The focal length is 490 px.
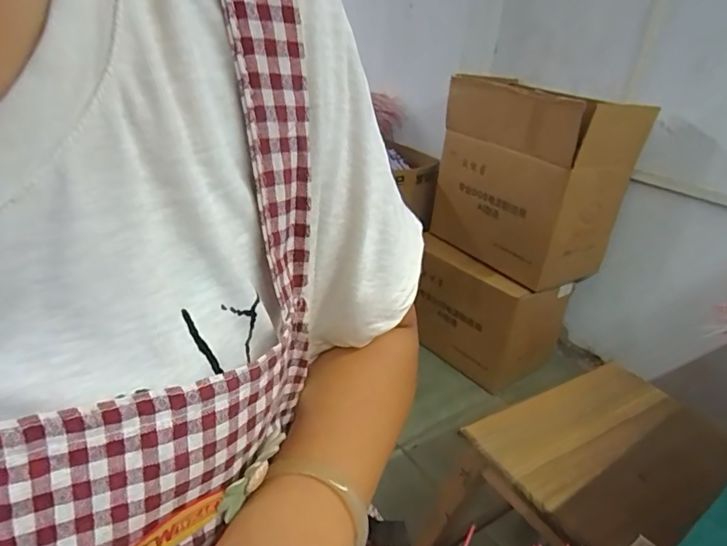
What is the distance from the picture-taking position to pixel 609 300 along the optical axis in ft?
5.032

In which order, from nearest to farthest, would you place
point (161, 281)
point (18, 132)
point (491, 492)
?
point (18, 132), point (161, 281), point (491, 492)

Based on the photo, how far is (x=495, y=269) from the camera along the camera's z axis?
1.388m

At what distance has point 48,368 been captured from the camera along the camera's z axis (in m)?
0.165

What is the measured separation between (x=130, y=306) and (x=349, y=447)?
0.139m

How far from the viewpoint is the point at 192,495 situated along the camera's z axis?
0.618 feet

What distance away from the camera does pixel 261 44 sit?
19.6 cm

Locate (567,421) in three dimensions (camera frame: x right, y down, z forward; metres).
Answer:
(0.295, 0.215, 0.685)

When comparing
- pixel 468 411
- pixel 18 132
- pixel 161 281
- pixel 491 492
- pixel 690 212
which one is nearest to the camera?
pixel 18 132

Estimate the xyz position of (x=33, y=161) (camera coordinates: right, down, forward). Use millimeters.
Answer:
(-98, -33, 155)

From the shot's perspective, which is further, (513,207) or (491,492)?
(513,207)

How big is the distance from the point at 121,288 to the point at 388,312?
0.523 feet

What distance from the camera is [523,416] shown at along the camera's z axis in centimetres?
67.0

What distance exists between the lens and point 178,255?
0.184 metres

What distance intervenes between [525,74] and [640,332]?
3.059 feet

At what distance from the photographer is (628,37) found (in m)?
1.349

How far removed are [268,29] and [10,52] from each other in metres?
0.086

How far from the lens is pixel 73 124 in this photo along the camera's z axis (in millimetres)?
159

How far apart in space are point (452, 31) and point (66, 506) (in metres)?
1.950

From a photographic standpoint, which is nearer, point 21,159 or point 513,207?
point 21,159

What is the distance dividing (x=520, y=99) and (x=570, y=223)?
0.415 metres

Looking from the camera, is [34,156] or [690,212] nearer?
[34,156]

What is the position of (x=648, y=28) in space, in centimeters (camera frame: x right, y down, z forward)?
(78.6, -66.9, 132.1)
